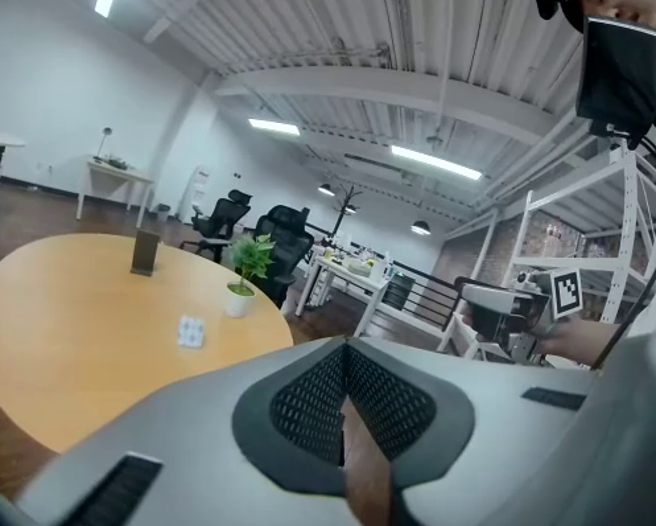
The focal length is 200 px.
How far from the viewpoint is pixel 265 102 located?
327.2 cm

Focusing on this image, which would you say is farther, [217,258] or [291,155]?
[291,155]

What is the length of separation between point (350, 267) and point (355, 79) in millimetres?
2199

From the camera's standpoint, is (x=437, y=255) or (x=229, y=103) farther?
(x=437, y=255)

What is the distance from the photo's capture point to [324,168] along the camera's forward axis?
17.047ft

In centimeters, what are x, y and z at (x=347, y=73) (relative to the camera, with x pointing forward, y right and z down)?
(170.9, 19.2, -221.7)

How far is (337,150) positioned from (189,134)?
3034mm

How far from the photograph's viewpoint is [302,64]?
75.08 inches

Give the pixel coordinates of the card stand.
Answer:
(147, 251)

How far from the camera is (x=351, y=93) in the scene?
179.8 cm

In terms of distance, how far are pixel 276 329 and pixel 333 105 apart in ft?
11.50

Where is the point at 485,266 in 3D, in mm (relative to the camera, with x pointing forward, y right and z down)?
(2980, 2803, 142)

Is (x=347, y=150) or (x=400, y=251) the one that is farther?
(x=400, y=251)

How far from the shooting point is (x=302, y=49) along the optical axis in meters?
1.62

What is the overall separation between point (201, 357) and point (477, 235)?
196.36 inches

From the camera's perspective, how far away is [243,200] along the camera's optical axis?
2563 millimetres

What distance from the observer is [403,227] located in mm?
5106

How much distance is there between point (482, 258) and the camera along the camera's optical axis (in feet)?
9.90
